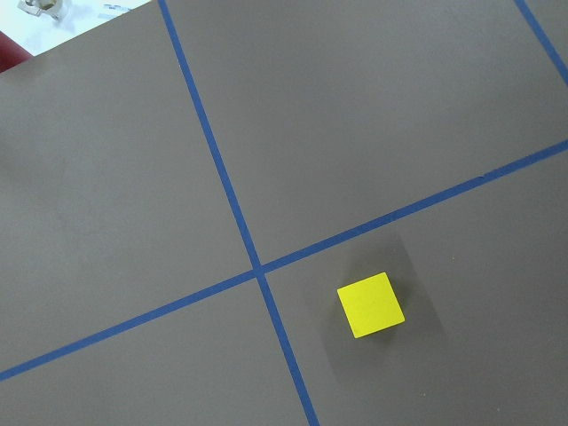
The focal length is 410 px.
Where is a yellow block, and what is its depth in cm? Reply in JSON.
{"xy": [369, 302], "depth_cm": 39.6}
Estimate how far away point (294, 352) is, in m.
0.448
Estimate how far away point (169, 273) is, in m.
0.487
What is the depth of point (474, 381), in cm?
41.4
